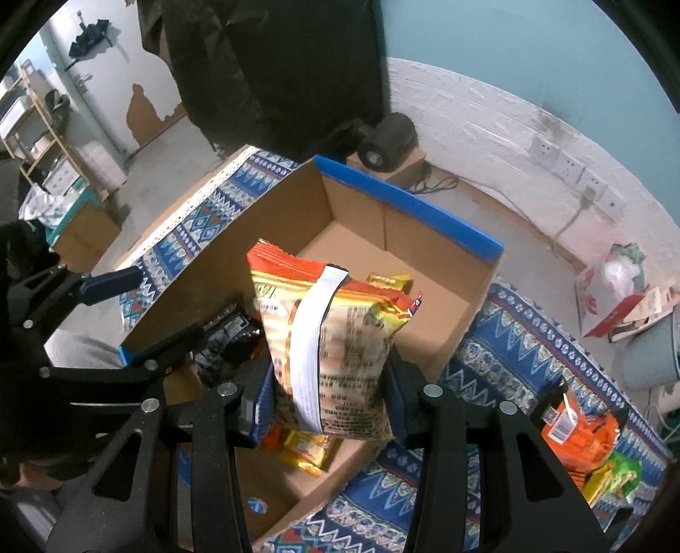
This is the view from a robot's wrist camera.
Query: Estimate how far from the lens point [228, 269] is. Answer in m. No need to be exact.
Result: About 0.27 metres.
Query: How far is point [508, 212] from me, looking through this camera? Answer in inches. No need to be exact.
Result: About 29 inches.
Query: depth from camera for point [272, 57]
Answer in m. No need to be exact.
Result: About 0.42 metres.
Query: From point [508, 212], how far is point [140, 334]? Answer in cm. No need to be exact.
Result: About 100 centimetres.
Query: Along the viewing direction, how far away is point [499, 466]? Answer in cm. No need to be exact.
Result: About 4 centimetres.
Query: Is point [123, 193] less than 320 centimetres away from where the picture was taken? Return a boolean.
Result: True
